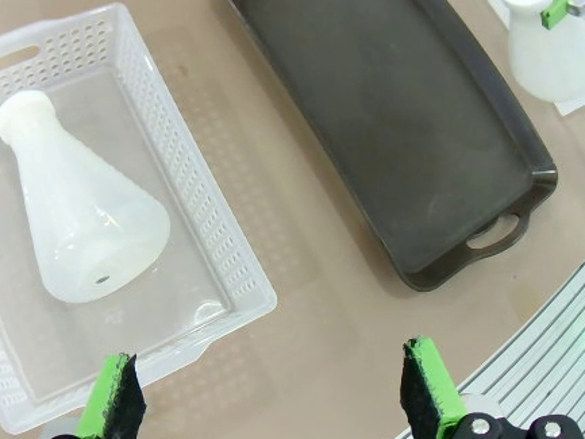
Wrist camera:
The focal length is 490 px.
| camera proximity the spot at 569,345 vs the spot at 322,274 | the spot at 322,274 |
| farthest of the spot at 530,287 and the spot at 566,115 | the spot at 566,115 |
| depth order the spot at 96,288 vs the spot at 311,422 - farther | the spot at 311,422 |
| distance camera to the spot at 546,134 | 0.604 metres |
